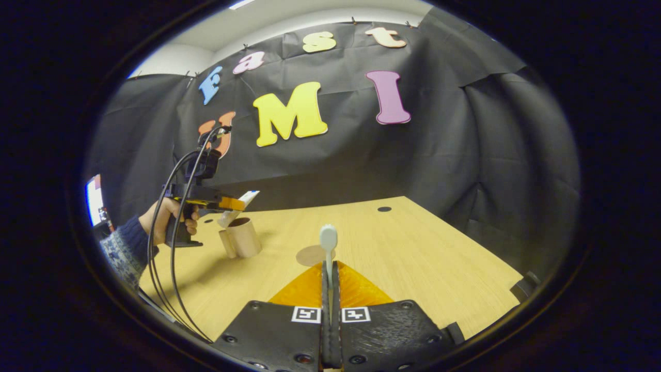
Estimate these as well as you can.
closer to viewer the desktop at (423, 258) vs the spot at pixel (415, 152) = the desktop at (423, 258)
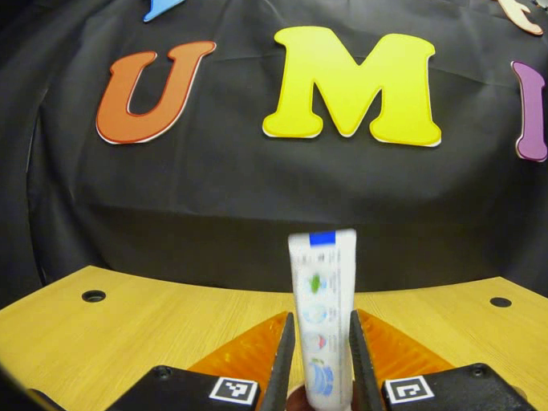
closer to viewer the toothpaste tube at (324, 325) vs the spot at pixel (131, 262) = the toothpaste tube at (324, 325)
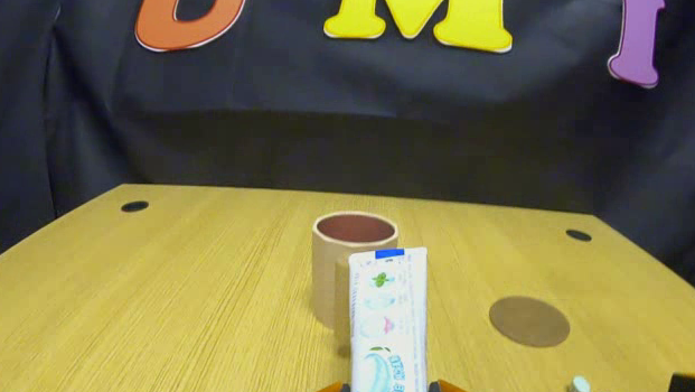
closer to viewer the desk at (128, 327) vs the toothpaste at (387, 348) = the toothpaste
